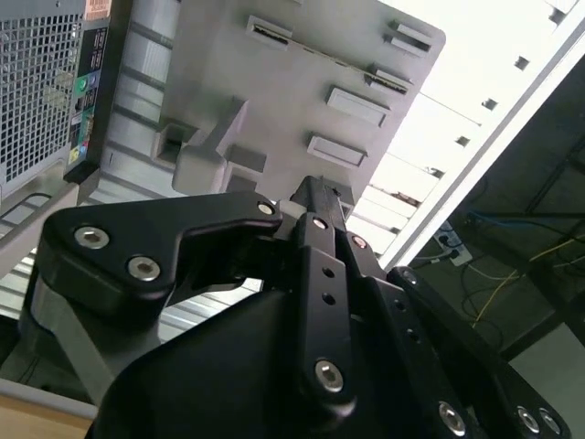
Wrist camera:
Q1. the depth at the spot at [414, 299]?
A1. The camera is 113 mm from the spot at [414, 299].

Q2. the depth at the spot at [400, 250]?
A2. The camera is 427 mm from the spot at [400, 250].

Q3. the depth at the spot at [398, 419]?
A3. The camera is 69 mm from the spot at [398, 419].

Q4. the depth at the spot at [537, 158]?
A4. The camera is 1172 mm from the spot at [537, 158].

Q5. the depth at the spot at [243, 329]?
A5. The camera is 76 mm from the spot at [243, 329].

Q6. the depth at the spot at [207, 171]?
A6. The camera is 224 mm from the spot at [207, 171].

